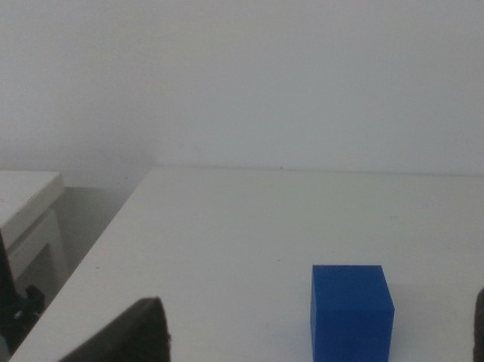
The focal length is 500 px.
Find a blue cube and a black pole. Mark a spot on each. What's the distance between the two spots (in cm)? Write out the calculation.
Blue cube: pixel (352, 304), depth ≈ 32.2 cm
Black pole: pixel (16, 310), depth ≈ 48.5 cm
Offset in the image plane ≈ 31.2 cm
Depth offset = 48.5 − 32.2 = 16.3 cm
Straight-line distance = √(offset in the image plane² + depth offset²) = √(31.2² + 16.3²) = 35.2 cm
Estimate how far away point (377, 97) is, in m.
0.601
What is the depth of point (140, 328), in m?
0.101
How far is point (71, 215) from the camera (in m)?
0.700
